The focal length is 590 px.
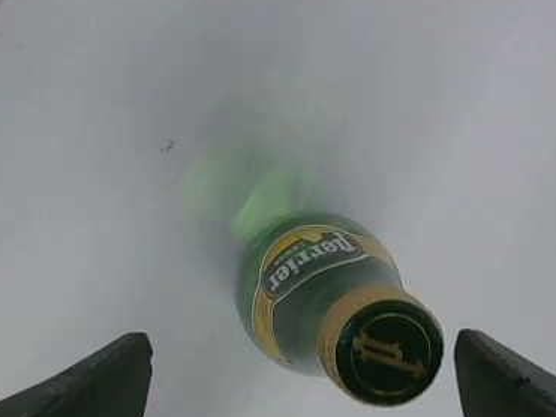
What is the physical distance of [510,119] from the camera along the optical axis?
1.048ft

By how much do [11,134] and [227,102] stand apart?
0.108 metres

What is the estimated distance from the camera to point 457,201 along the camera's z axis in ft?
1.040

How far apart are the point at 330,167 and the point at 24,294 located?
170 millimetres

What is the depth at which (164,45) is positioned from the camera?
1.009ft

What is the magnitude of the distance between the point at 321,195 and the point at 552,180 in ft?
0.427

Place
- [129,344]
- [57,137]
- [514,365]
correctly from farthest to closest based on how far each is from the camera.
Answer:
[57,137] → [129,344] → [514,365]

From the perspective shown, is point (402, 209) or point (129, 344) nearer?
point (129, 344)

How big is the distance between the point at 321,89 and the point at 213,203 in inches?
3.21

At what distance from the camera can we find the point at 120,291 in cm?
30.4

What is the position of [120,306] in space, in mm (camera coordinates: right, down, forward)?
(-81, 51, 304)

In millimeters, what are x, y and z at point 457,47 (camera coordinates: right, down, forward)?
(96, -85, 318)

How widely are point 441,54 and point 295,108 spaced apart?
0.273 feet

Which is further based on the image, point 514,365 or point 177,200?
point 177,200

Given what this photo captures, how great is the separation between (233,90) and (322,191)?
69 millimetres

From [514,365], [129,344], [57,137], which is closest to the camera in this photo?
[514,365]

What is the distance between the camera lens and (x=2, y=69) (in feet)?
0.992

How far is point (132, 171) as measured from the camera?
0.305m

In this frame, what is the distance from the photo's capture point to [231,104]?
309mm

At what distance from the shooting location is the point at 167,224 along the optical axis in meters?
0.306

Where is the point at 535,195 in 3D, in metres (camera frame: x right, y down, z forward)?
(0.143, -0.007, 0.320)

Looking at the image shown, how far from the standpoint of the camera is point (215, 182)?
30.8 cm
